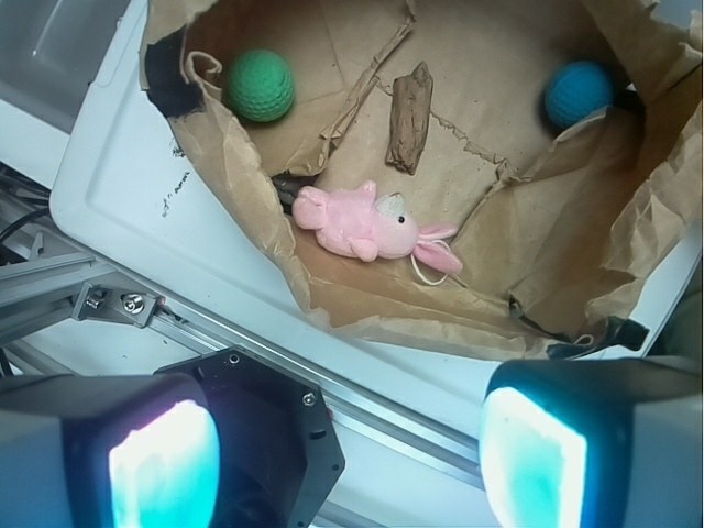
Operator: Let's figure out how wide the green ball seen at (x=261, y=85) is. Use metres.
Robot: Around 0.038 m, I'd say.
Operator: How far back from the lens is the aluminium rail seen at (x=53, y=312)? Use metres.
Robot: 0.206 m or so.
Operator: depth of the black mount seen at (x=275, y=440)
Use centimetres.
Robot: I'd say 22.5 cm.
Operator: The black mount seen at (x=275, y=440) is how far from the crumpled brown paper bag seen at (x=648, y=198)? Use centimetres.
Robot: My estimate is 23.5 cm.
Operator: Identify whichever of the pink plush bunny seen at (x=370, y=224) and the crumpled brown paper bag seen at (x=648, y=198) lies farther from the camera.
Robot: That's the pink plush bunny.
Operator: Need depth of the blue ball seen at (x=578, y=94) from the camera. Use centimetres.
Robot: Looks like 19.6 cm.
